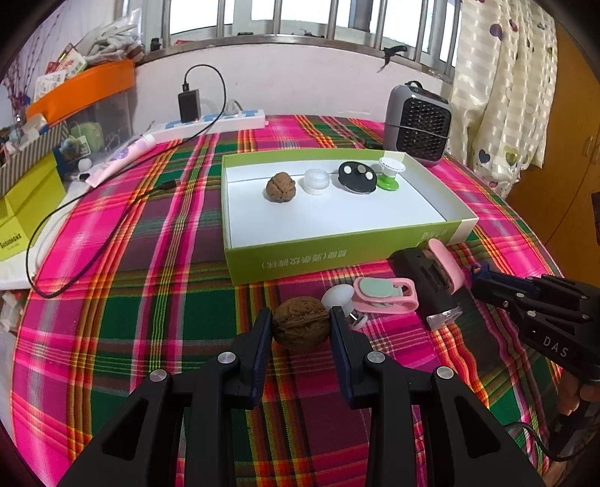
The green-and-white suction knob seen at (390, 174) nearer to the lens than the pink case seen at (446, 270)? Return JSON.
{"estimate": false}

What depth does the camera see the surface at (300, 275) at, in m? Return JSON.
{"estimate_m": 0.166}

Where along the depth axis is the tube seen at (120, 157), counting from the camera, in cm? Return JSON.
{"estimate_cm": 26.9}

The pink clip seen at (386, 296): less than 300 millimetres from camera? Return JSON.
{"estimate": true}

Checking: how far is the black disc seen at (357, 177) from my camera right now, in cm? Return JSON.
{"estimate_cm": 24.3}

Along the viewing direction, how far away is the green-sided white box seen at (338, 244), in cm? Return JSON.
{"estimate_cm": 14.8}

